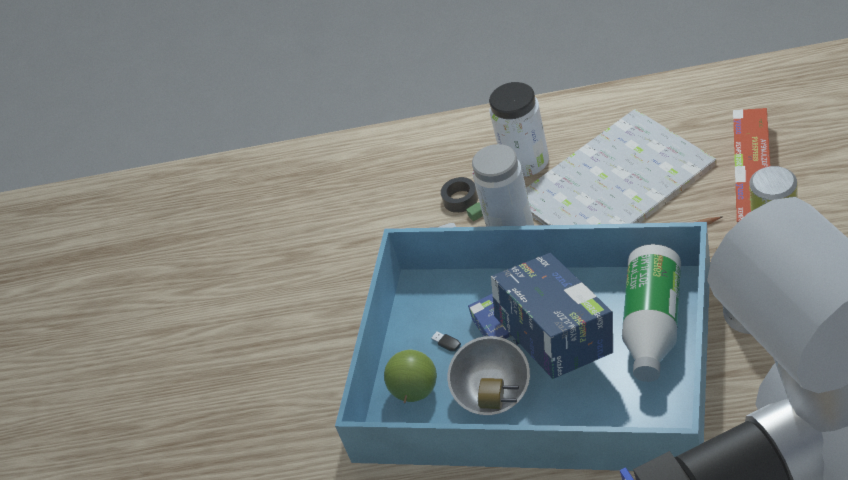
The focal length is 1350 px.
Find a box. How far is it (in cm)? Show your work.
Position in the image: (552, 315)
Opposite edges: (510, 268), (595, 359)
Size in pixels = sqrt((595 - 510)^2 + (359 - 268)^2) = 125 px
Actual size ≈ 14.8 cm
Depth = focal length * actual size / size in pixels = 1350 * 14.8 / 125 = 159.8 cm
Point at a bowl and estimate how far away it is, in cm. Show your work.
Position in the image: (487, 365)
Opposite edges: (448, 375), (529, 375)
Size in pixels = 529 - 448 = 81 px
Actual size ≈ 9.5 cm
Depth = focal length * actual size / size in pixels = 1350 * 9.5 / 81 = 158.3 cm
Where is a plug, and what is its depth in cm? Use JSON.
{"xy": [493, 393], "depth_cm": 153.9}
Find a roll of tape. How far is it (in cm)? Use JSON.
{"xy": [458, 187], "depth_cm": 182.1}
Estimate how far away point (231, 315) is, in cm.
176.1
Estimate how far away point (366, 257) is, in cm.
178.0
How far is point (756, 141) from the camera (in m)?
1.722
